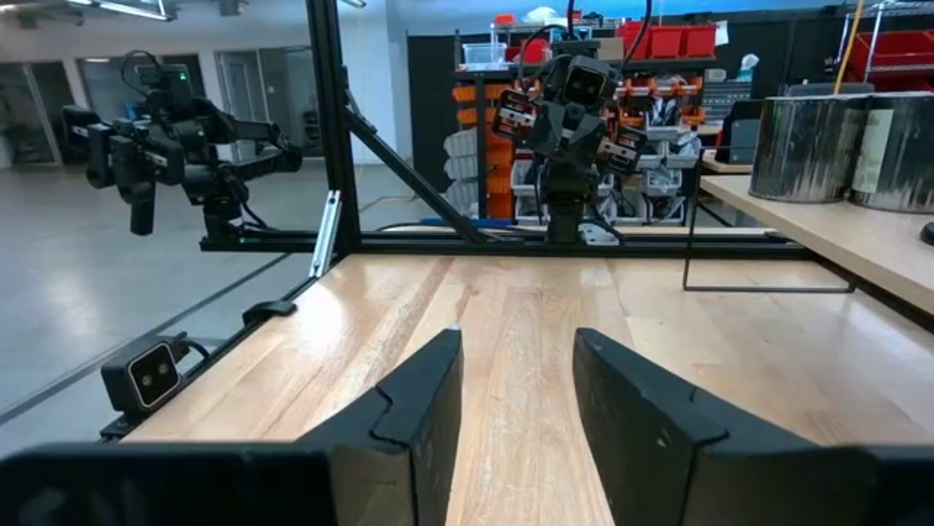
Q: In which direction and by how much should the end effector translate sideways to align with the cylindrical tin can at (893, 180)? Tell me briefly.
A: It's 0.325 m to the right.
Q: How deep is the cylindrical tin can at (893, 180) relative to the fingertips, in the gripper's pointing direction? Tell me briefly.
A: Roughly 0.276 m ahead of the tips.
